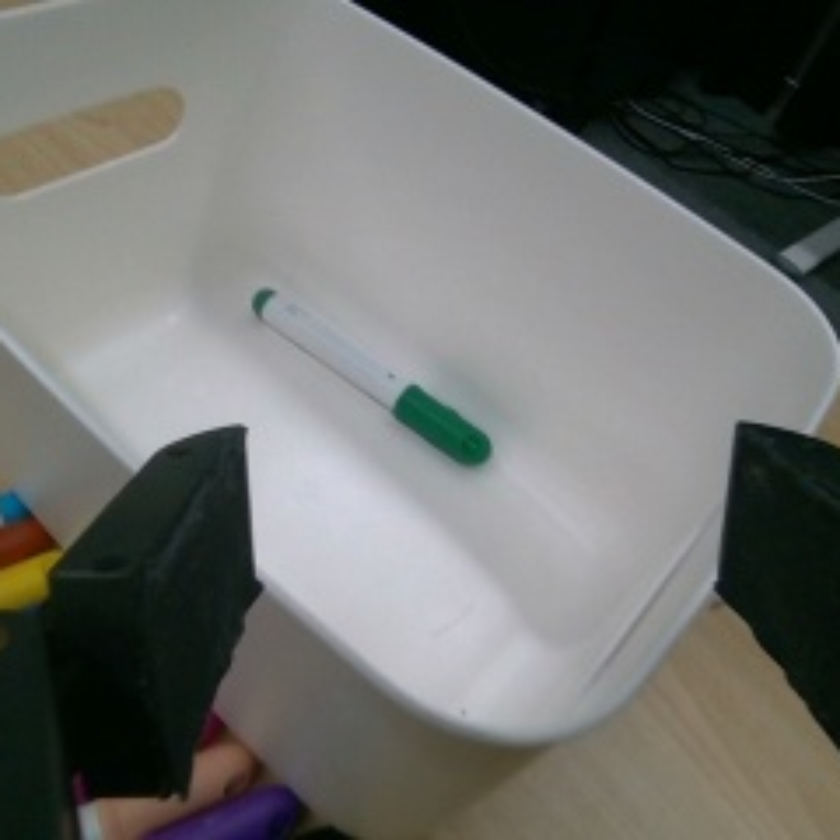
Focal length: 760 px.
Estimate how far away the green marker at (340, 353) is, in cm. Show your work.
Real size ≈ 13.3 cm
Endpoints: (260, 295), (484, 457)
Size in the image = √((484 - 260)² + (457 - 295)²) = 276 px
Depth = focal length × real size / size in the image = 760 × 13.3 / 276 = 36.6 cm
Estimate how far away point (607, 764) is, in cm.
27.7
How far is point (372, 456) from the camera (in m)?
0.34
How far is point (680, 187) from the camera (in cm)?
182.0
